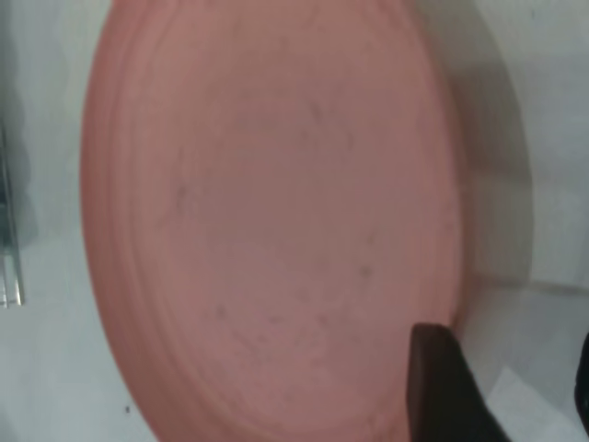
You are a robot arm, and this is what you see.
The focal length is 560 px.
Input: does the point at x=509, y=392 sit closer to the lens than the point at x=75, y=343 does
Output: Yes
Input: does the point at x=118, y=309 sit closer to the lens than the point at x=14, y=76 does
Output: Yes
Input: does the point at x=267, y=85 sit closer to the lens than the point at x=513, y=288 does
Output: No
Input: The point at x=189, y=366 from the point at x=509, y=392, distance? Tell me briefly.
Output: Straight line: 5.1 inches.
Input: Distance of the point at x=189, y=366 from the lens? Tell me briefly.
Output: Around 8.9 inches.
